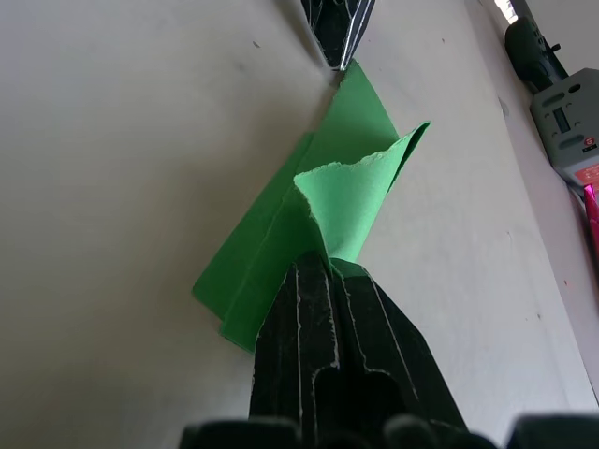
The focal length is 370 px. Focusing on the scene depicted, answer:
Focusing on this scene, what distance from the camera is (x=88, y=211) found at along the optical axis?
0.231 feet

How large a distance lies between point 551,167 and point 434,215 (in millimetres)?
311

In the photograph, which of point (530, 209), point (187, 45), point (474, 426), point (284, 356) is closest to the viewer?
point (284, 356)

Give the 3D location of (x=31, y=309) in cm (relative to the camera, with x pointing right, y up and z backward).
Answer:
(-4.4, -1.4, -5.9)

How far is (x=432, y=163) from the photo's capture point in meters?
0.194

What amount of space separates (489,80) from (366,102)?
249 millimetres

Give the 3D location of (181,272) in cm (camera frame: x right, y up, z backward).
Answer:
(-2.6, -1.1, -7.9)

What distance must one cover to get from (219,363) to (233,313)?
0.011 meters

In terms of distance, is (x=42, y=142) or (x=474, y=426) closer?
(x=42, y=142)

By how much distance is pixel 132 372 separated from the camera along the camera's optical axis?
66 millimetres

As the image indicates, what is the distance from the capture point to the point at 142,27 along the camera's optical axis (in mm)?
96

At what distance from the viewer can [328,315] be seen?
2.66 inches

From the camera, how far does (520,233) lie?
24.9 centimetres

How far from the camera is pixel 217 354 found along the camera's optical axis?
0.077 meters

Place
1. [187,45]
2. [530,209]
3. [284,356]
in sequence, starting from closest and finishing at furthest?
[284,356]
[187,45]
[530,209]

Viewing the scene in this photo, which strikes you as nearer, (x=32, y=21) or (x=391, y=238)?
(x=32, y=21)

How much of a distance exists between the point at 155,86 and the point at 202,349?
65mm

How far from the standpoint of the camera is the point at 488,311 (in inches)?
7.10

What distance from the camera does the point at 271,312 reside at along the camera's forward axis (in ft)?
0.240

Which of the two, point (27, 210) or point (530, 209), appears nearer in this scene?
point (27, 210)

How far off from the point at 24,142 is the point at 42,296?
3.0cm

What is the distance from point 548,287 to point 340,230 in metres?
0.219

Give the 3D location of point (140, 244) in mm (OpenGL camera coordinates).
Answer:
(-33, -5, -75)
